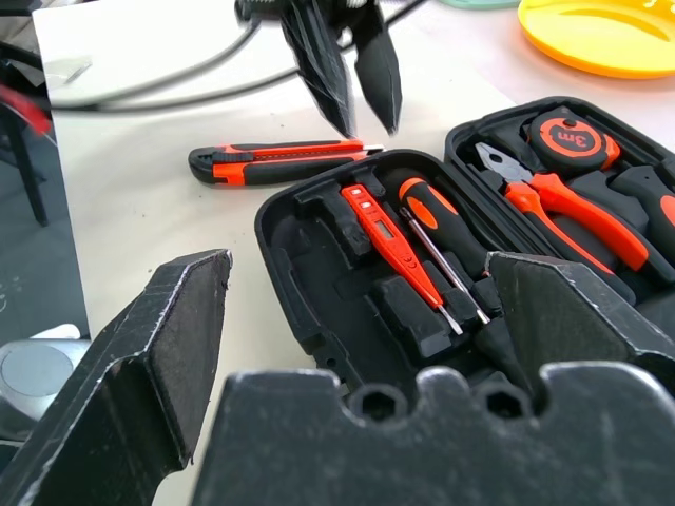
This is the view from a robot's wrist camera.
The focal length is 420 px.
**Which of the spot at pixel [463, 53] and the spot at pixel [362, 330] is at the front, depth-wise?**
spot at pixel [362, 330]

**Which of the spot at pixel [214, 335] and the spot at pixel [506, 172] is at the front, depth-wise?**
spot at pixel [214, 335]

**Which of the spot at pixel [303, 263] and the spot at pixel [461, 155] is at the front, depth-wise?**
spot at pixel [303, 263]

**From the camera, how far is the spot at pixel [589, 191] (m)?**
0.278

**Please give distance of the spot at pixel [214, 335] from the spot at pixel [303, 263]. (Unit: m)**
0.173

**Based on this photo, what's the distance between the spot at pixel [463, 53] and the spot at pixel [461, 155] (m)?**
0.196

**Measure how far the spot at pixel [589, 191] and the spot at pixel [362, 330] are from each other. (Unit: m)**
0.181

